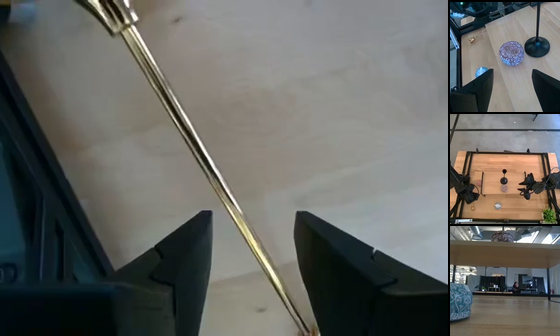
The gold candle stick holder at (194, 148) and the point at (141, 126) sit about 2.7 cm from each other.
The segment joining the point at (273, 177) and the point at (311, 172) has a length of 1.9 cm.
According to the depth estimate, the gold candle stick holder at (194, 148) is 14.4 cm from the camera.
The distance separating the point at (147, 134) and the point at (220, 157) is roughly 3.6 cm.
